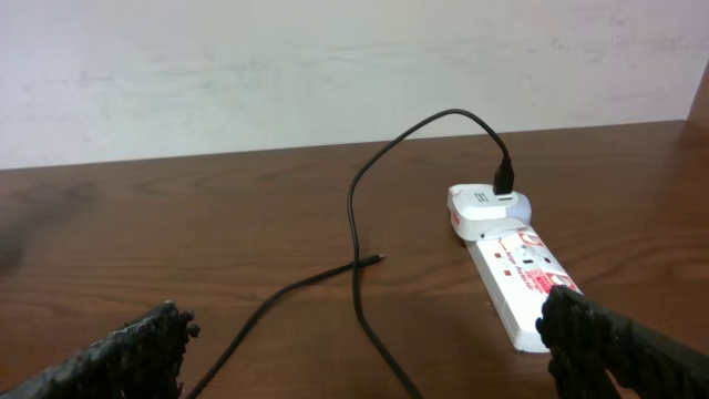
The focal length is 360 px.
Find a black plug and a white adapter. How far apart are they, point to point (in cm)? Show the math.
Black plug: at (503, 183), depth ≈ 33.6 cm
White adapter: at (521, 270), depth ≈ 29.4 cm
Difference in the image plane ≈ 7.4 cm
Depth difference = 33.6 - 29.4 = 4.2 cm
Straight-line distance = √(difference in the image plane² + depth difference²) = √(7.4² + 4.2²) = 8.5 cm
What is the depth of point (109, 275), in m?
0.373
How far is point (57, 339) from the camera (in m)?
0.306
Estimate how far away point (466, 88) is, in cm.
56.7
